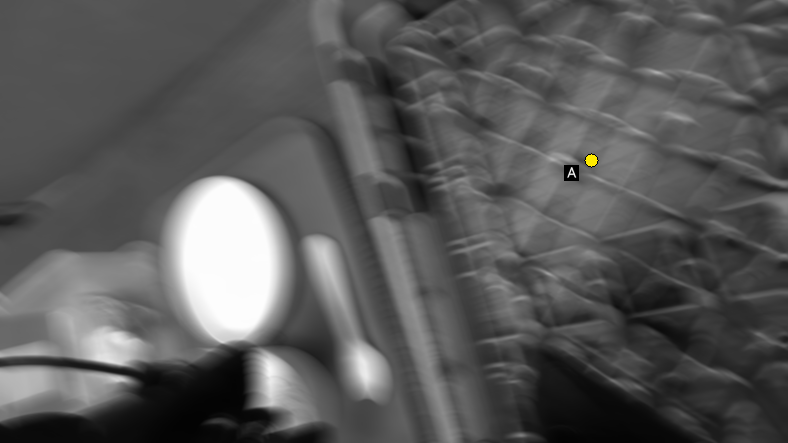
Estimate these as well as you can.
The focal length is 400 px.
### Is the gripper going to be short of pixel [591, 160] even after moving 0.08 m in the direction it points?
yes

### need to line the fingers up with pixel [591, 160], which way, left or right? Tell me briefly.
Should be right.

